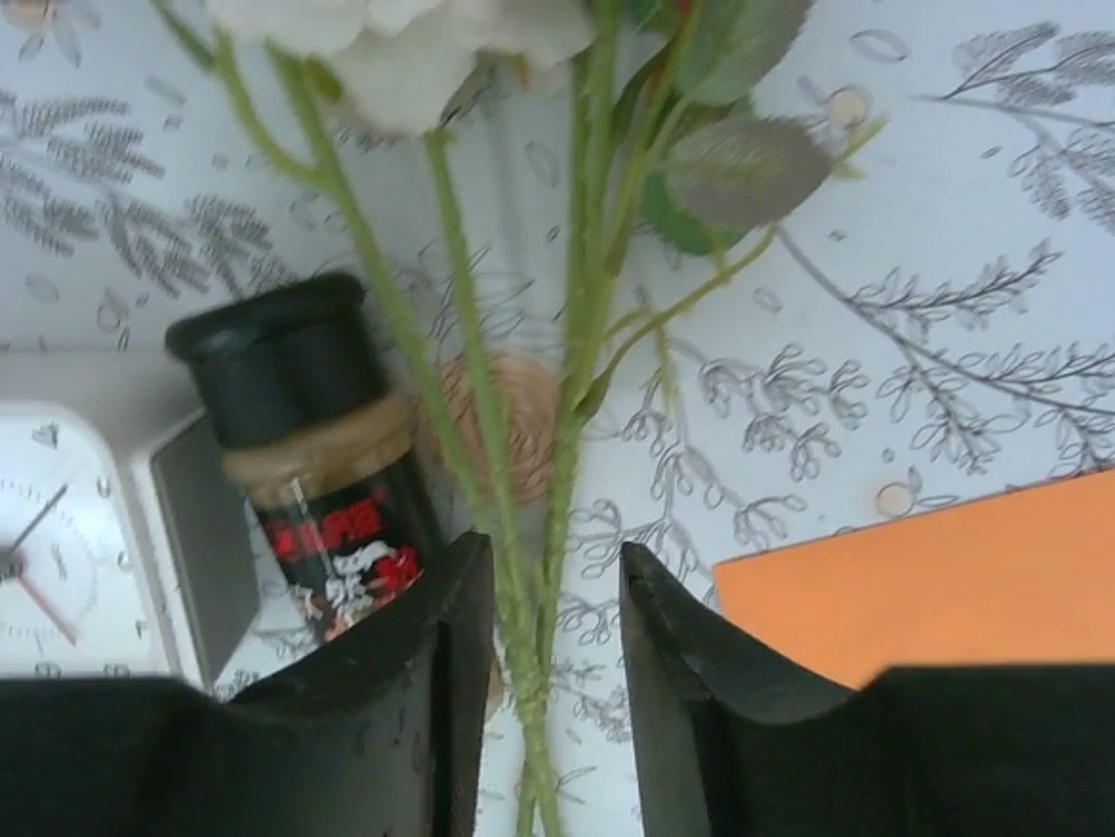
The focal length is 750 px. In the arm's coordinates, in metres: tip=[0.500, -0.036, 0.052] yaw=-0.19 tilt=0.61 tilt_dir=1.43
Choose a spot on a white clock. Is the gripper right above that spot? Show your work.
White clock: at (21, 553)
Where the gripper would land: (559, 499)
Gap right in the picture ~ -0.120 m
Gap up in the picture ~ -0.006 m
Picture right, in the arm's axes = (cos(yaw), sin(yaw)) = (cos(-0.19), sin(-0.19)) = (0.982, -0.189)
Picture up, in the arm's axes = (-sin(yaw), cos(yaw)) = (0.189, 0.982)
Move = gap right * picture right + gap up * picture up = -0.120 * (0.982, -0.189) + (-0.006) * (0.189, 0.982) = (-0.119, 0.017) m
Goal = tip + move = (0.500, -0.036) + (-0.119, 0.017) = (0.381, -0.019) m
Length of the move = sqrt((-0.119)**2 + 0.017**2) = 0.120 m
Lined up (within 0.02 m)? 0.120 >= 0.02, so no
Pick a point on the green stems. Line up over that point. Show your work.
Green stems: at (517, 592)
Where the gripper would land: (559, 499)
Gap right in the picture ~ -0.010 m
Gap up in the picture ~ -0.020 m
Picture right, in the arm's axes = (cos(yaw), sin(yaw)) = (cos(-0.19), sin(-0.19)) = (0.982, -0.189)
Picture up, in the arm's axes = (-sin(yaw), cos(yaw)) = (0.189, 0.982)
Move = gap right * picture right + gap up * picture up = -0.010 * (0.982, -0.189) + (-0.020) * (0.189, 0.982) = (-0.014, -0.018) m
Goal = tip + move = (0.500, -0.036) + (-0.014, -0.018) = (0.486, -0.054) m
Length of the move = sqrt((-0.014)**2 + (-0.018)**2) = 0.023 m
Lined up to begin with (within 0.02 m)? 0.023 >= 0.02, so no
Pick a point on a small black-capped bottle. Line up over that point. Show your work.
Small black-capped bottle: at (298, 449)
Where the gripper would land: (559, 499)
Gap right in the picture ~ -0.050 m
Gap up in the picture ~ 0.021 m
Picture right, in the arm's axes = (cos(yaw), sin(yaw)) = (cos(-0.19), sin(-0.19)) = (0.982, -0.189)
Picture up, in the arm's axes = (-sin(yaw), cos(yaw)) = (0.189, 0.982)
Move = gap right * picture right + gap up * picture up = -0.050 * (0.982, -0.189) + 0.021 * (0.189, 0.982) = (-0.045, 0.030) m
Goal = tip + move = (0.500, -0.036) + (-0.045, 0.030) = (0.455, -0.006) m
Length of the move = sqrt((-0.045)**2 + 0.030**2) = 0.054 m
Lined up to begin with (within 0.02 m)? 0.054 >= 0.02, so no
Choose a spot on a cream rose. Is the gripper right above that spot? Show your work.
Cream rose: at (384, 39)
Where the gripper would land: (559, 499)
Gap right in the picture ~ -0.028 m
Gap up in the picture ~ 0.092 m
Picture right, in the arm's axes = (cos(yaw), sin(yaw)) = (cos(-0.19), sin(-0.19)) = (0.982, -0.189)
Picture up, in the arm's axes = (-sin(yaw), cos(yaw)) = (0.189, 0.982)
Move = gap right * picture right + gap up * picture up = -0.028 * (0.982, -0.189) + 0.092 * (0.189, 0.982) = (-0.010, 0.096) m
Goal = tip + move = (0.500, -0.036) + (-0.010, 0.096) = (0.490, 0.060) m
Length of the move = sqrt((-0.010)**2 + 0.096**2) = 0.097 m
Lined up (within 0.02 m)? 0.097 >= 0.02, so no
